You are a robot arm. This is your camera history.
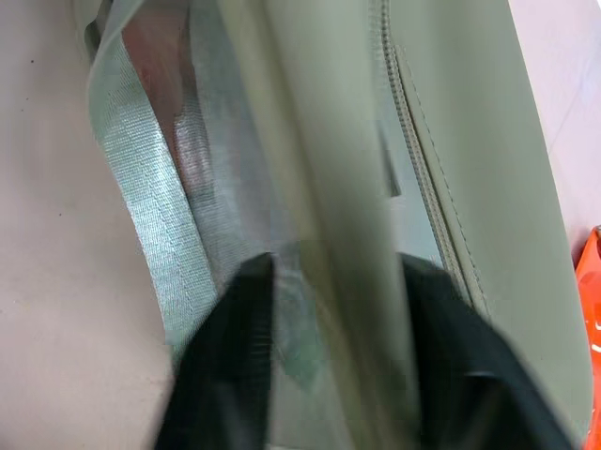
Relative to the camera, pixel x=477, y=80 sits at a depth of nine centimetres.
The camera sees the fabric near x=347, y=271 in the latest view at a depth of seven centimetres.
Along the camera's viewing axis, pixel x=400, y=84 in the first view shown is nine centimetres out.
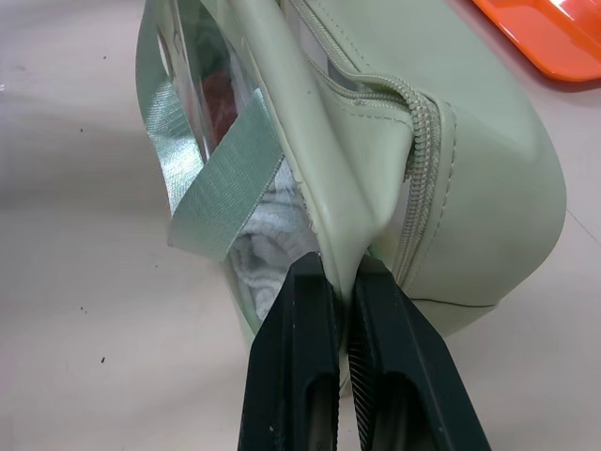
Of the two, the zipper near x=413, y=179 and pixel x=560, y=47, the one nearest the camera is the zipper near x=413, y=179.
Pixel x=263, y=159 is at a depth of ten centimetres.
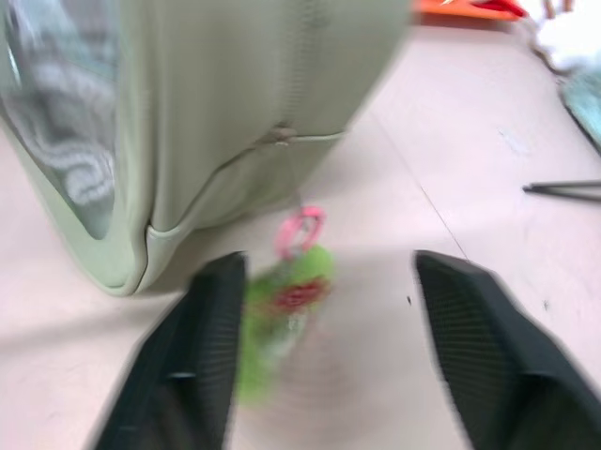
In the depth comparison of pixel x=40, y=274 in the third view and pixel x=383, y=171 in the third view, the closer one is pixel x=40, y=274 in the third view.
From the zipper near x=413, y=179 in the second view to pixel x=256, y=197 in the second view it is five centimetres.
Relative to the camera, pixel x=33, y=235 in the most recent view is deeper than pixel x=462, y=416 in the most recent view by nine centimetres.
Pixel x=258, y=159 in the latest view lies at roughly thirteen centimetres from the camera.
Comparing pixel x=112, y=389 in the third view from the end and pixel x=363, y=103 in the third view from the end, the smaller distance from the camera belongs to pixel x=363, y=103 in the third view from the end.
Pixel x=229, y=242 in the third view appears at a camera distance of nineteen centimetres.
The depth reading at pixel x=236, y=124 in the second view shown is ten centimetres.
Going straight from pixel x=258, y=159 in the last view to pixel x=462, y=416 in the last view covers ten centimetres.
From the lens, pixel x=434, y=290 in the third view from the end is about seven centimetres away.
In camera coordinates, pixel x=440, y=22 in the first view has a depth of nine centimetres.
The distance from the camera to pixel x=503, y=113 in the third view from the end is nine centimetres.
